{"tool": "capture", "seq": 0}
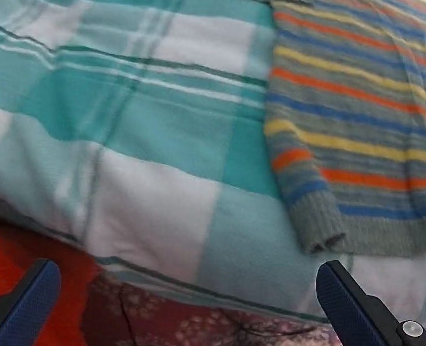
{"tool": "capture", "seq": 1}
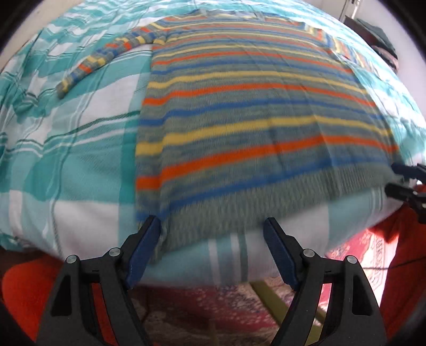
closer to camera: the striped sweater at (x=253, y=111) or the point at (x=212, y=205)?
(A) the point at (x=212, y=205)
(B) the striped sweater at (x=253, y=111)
(A) the point at (x=212, y=205)
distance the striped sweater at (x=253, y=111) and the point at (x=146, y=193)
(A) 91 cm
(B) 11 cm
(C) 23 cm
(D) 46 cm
(B) 11 cm
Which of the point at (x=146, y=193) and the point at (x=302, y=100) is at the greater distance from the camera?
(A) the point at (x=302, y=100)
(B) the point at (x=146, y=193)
(A) the point at (x=302, y=100)
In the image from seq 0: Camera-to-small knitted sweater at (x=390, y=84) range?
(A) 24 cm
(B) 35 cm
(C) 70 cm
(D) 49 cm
(A) 24 cm
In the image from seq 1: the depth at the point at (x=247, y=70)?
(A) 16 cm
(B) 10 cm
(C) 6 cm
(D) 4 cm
(A) 16 cm
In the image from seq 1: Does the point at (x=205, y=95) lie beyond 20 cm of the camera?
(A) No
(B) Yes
(A) No
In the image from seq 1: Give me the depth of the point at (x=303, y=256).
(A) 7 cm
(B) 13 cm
(A) 7 cm
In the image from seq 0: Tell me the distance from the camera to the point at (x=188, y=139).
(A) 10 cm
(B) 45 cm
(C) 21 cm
(C) 21 cm
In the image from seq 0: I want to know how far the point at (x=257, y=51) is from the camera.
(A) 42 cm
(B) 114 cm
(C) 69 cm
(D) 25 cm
(D) 25 cm
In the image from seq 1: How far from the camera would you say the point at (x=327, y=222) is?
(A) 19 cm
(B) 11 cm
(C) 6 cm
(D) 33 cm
(B) 11 cm
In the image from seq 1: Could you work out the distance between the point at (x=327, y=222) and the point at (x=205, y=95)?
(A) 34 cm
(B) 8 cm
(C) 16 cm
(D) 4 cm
(C) 16 cm
